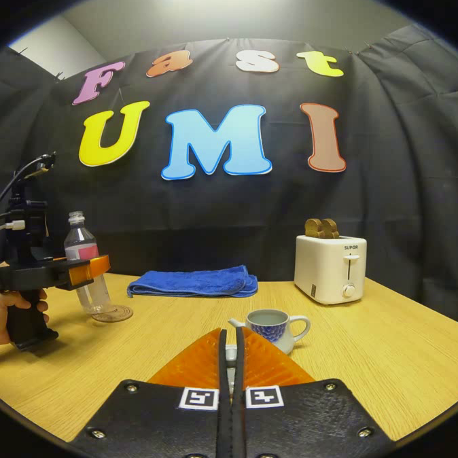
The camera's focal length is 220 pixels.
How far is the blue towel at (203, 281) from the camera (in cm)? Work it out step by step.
Physical size ≈ 34.9 cm
Edge pixels: (134, 281), (257, 281)
Size in pixels = 257 - 134 = 123 px
Distance from the camera = focal length * physical size / size in pixels = 220 * 34.9 / 123 = 62.4 cm
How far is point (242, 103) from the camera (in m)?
0.65
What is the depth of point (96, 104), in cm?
65.8
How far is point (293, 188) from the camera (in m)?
0.65
